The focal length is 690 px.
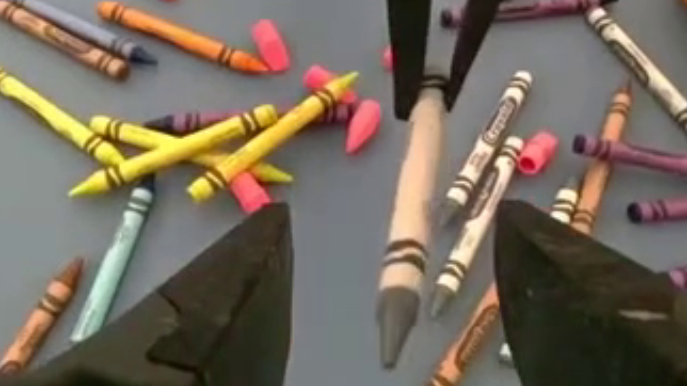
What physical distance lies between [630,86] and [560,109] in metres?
0.035

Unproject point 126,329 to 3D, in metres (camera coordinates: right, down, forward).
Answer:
(-0.021, 0.013, 0.068)

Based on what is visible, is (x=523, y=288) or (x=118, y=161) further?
(x=118, y=161)

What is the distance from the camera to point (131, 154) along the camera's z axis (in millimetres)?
299

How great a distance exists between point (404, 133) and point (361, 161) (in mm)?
24

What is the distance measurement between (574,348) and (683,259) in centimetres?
23.7

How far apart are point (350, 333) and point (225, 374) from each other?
0.679 ft

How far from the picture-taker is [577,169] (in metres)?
0.306

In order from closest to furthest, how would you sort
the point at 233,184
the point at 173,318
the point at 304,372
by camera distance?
the point at 173,318 < the point at 304,372 < the point at 233,184

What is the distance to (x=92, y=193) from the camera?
0.286 m

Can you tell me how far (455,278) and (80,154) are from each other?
168 millimetres

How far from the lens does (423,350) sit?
0.268 metres

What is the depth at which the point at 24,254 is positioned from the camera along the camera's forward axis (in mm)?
277

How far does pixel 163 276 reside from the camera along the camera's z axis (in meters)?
0.276

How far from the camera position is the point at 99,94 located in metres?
0.314

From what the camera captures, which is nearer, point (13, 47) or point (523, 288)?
point (523, 288)

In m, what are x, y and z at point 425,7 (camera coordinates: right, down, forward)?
(0.020, -0.045, 0.166)

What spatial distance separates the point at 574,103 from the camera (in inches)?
12.70

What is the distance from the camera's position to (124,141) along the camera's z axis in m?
0.300

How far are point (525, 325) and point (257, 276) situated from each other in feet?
0.126

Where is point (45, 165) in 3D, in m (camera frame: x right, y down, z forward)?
(-0.129, -0.012, 0.297)

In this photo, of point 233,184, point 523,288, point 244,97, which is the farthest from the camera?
point 244,97
